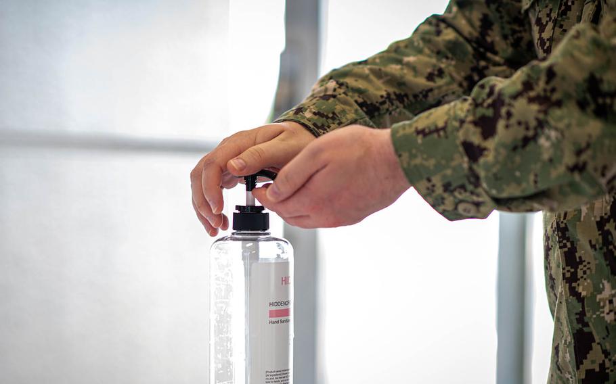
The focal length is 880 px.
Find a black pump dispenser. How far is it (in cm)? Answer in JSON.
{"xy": [251, 210], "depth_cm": 82.8}
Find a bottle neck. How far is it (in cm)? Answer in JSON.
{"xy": [250, 233], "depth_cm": 83.8}
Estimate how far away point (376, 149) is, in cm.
71.4
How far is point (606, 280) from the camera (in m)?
0.76
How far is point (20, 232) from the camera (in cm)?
104.7
